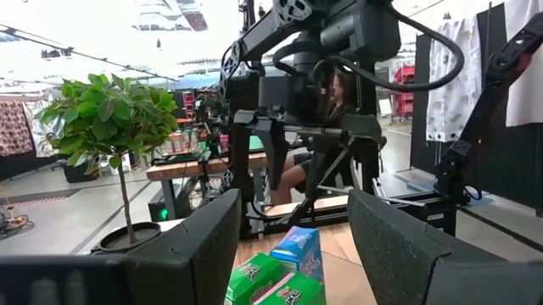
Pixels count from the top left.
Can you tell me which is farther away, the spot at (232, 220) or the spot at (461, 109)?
spot at (461, 109)
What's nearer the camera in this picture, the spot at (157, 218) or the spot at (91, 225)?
spot at (157, 218)
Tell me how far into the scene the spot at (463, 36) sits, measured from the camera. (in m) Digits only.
2.63
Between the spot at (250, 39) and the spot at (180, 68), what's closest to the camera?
spot at (250, 39)
